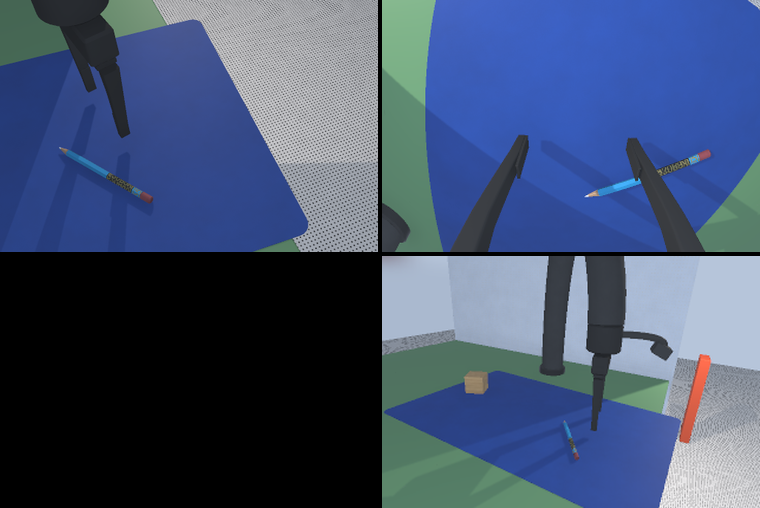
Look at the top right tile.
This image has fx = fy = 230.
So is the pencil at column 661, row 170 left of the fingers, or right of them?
right
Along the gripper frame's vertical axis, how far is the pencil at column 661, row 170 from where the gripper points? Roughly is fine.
down: 0.04 m
